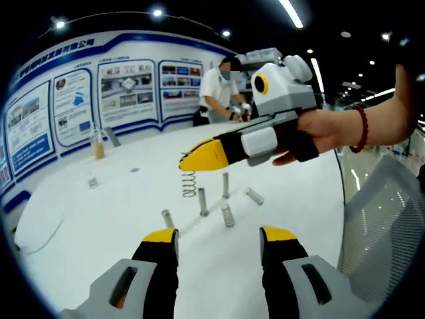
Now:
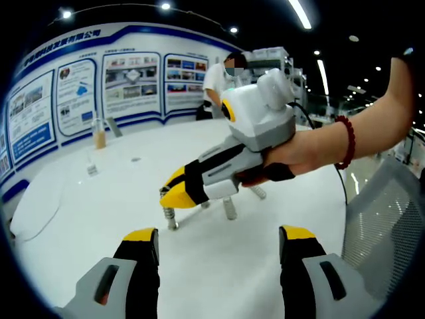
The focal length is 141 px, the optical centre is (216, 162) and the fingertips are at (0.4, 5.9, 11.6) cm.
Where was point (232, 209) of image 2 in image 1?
[230, 216]
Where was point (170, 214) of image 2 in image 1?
[169, 225]
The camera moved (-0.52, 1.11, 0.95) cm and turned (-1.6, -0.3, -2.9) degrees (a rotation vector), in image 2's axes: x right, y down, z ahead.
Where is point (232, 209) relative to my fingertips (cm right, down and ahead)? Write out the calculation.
Match in image 1: (230, 216)
Lens distortion: small
Without the rotation = (230, 216) rotated by (1.6, 0.3, 2.9) degrees = (228, 212)
Shift in x = 228 - 232 = -4 px, too small to triangulate
Depth ≈ 23.7 cm
Right of the camera ≈ 2.9 cm
Down from the camera ≈ 8.1 cm
From the fingertips = (right, down, depth) - fingertips = (2.9, 8.1, 23.7) - (0.4, 5.9, 11.6) = (2.5, 2.2, 12.1) cm
Between the fingers? no
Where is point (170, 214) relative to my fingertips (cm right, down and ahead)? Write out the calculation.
Match in image 1: (169, 225)
Lens distortion: too large to triangulate
Depth ≈ 18.5 cm
Right of the camera ≈ -6.6 cm
Down from the camera ≈ 7.5 cm
From the fingertips = (right, down, depth) - fingertips = (-6.6, 7.5, 18.5) - (0.4, 5.9, 11.6) = (-7.0, 1.6, 6.9) cm
Between the fingers? no
